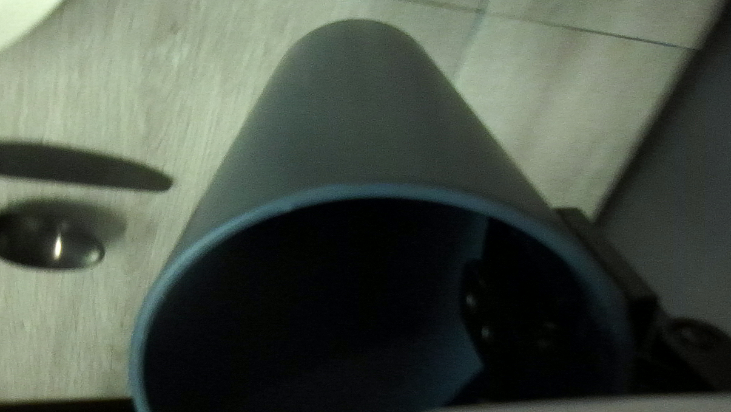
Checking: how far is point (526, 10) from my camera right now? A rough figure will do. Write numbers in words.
Thirty-nine centimetres.
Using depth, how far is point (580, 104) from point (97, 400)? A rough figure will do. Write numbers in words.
Thirty-eight centimetres.
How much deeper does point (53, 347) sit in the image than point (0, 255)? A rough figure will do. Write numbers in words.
Seven centimetres.
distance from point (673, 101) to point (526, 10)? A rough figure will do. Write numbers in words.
Sixteen centimetres.
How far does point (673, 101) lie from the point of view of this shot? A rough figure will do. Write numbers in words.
Forty-eight centimetres.
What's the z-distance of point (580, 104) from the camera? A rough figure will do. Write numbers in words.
Forty-four centimetres.
